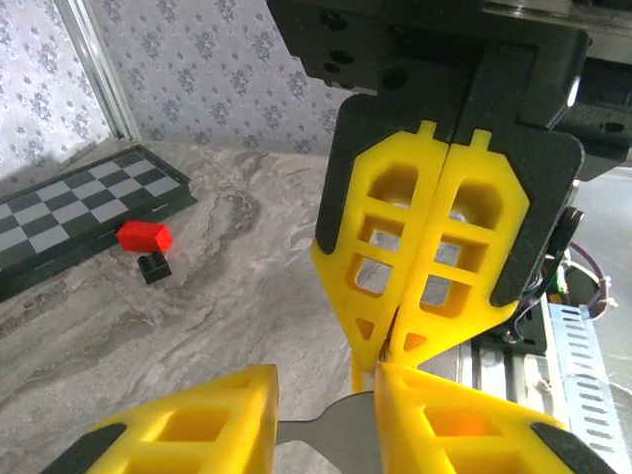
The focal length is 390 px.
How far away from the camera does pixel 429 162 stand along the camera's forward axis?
87 mm

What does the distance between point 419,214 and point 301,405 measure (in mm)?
311

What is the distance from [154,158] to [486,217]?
0.65 meters

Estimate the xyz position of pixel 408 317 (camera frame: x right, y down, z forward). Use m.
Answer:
(0.023, 0.020, 0.096)

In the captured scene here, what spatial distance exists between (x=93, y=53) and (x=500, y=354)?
877 millimetres

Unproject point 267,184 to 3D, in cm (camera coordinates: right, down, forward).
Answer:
(-7.9, -8.5, 64.1)

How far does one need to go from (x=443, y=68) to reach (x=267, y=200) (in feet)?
1.74

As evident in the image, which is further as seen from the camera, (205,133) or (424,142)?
(205,133)

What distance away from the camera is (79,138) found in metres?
0.80

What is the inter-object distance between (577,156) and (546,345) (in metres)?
0.37

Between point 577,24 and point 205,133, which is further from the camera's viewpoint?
point 205,133

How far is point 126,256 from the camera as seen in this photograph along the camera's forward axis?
1.727 feet

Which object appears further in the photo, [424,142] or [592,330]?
[592,330]

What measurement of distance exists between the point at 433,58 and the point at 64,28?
887 mm

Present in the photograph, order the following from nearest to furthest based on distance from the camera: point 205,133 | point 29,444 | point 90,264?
1. point 29,444
2. point 90,264
3. point 205,133

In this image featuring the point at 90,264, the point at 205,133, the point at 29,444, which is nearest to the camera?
the point at 29,444

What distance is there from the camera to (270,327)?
1.389 feet

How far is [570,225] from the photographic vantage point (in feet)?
1.11

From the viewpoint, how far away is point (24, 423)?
0.36 meters

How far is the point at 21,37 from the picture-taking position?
66.8 centimetres

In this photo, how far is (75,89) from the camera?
77.4 cm

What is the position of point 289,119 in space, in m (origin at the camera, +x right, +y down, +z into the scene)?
(-0.051, -0.228, 0.765)

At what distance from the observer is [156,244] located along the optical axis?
1.680ft
